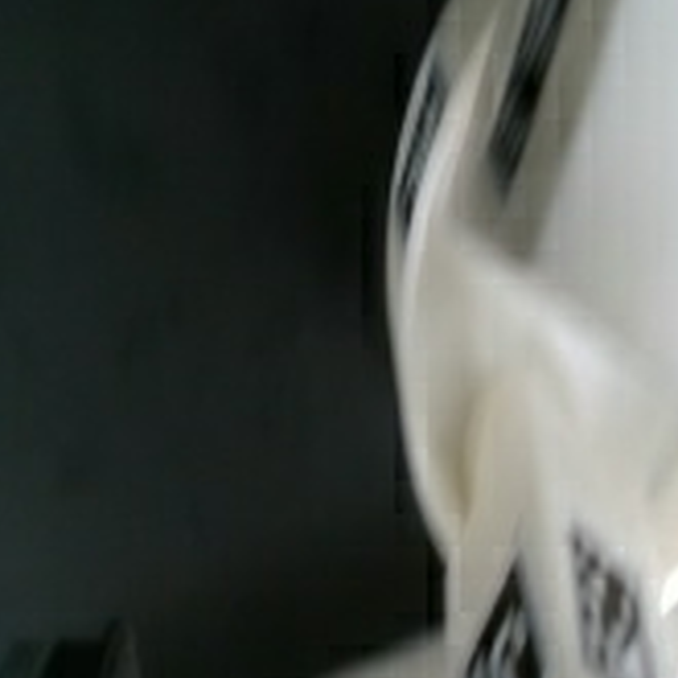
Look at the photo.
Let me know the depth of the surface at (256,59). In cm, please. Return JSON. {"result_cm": 16.6}
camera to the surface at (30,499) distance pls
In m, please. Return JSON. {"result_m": 0.193}
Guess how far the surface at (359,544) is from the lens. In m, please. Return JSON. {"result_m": 0.198}
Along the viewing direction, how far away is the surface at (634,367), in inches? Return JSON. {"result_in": 6.9}
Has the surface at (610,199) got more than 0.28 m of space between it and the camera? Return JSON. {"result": false}
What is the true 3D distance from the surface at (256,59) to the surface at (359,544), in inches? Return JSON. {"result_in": 3.4}
